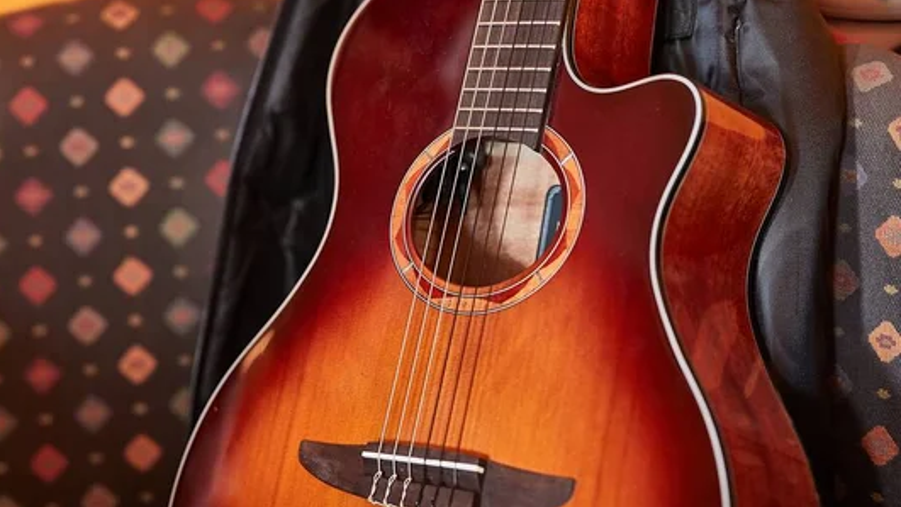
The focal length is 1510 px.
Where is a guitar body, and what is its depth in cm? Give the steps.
Location: (555, 348)
Endpoints: (179, 475), (779, 155)
Span in pixels = √((779 - 179)² + (475 - 155)²) = 680 px
Actual span ≈ 43.5 cm
Distance from the camera = focal length × actual span / span in pixels = 1510 × 43.5 / 680 = 96.6 cm
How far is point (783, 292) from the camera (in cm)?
100.8
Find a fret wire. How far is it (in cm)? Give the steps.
Location: (513, 68)
Endpoints: (469, 68), (552, 70)
Span in pixels = √((552 - 469)² + (70 - 68)²) = 83 px
Actual span ≈ 5.6 cm
Distance from the camera = focal length × actual span / span in pixels = 1510 × 5.6 / 83 = 101.9 cm
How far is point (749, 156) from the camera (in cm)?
99.1
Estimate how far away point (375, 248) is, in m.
1.044
